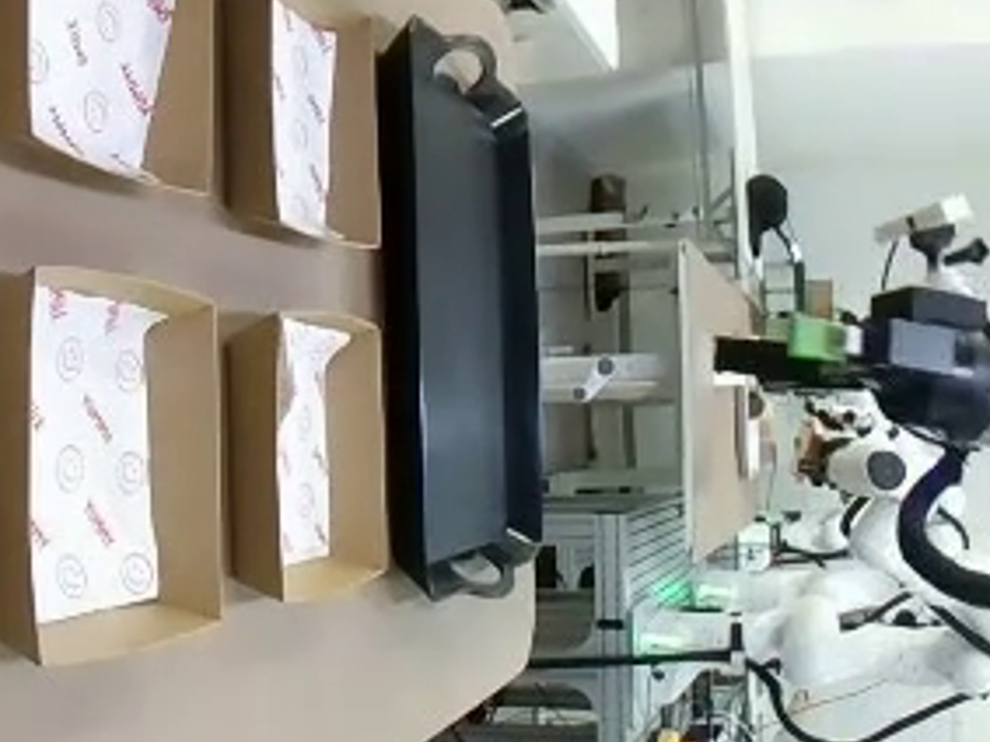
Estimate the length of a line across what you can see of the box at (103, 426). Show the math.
Physical size ≈ 15.7 cm
Edge pixels: (103, 274), (103, 656)
Apparent size = 656 - 274 = 382 px
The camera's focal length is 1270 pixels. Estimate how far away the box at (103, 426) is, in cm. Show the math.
Depth = focal length · physical size / apparent size = 1270 · 15.7 / 382 = 52.2 cm
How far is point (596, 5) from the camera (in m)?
1.541
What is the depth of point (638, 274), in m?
4.296
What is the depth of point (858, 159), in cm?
454.2
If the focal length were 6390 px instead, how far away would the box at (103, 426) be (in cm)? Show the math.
Depth = focal length · physical size / apparent size = 6390 · 15.7 / 382 = 262.6 cm
